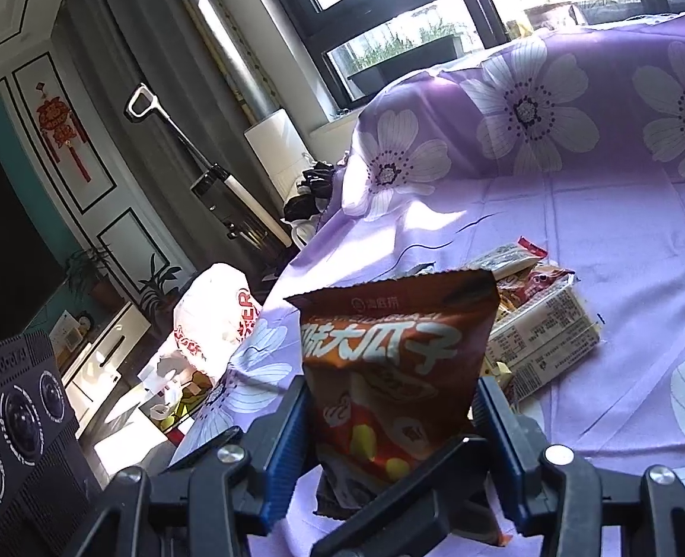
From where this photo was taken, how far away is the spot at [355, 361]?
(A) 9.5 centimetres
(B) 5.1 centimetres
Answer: (A)
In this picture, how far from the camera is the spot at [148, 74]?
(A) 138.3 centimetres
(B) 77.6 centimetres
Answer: (A)
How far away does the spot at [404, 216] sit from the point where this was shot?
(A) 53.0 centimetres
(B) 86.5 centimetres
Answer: (A)
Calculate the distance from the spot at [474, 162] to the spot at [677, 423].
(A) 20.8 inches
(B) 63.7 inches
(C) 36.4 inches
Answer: (A)
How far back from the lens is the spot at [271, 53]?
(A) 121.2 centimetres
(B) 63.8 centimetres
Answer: (A)
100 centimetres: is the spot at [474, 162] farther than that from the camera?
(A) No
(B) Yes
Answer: (A)
